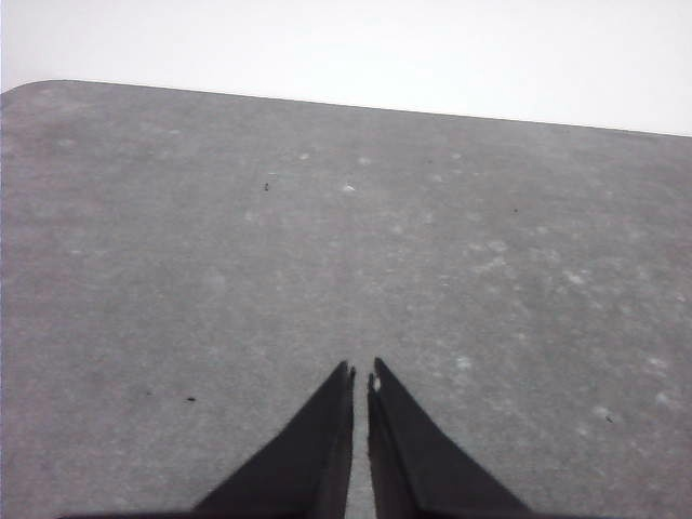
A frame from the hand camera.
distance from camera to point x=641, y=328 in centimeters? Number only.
34.3

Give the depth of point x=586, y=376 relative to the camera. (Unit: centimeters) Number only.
29.7

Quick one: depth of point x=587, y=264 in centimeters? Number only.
40.6

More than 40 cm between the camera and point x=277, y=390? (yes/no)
no

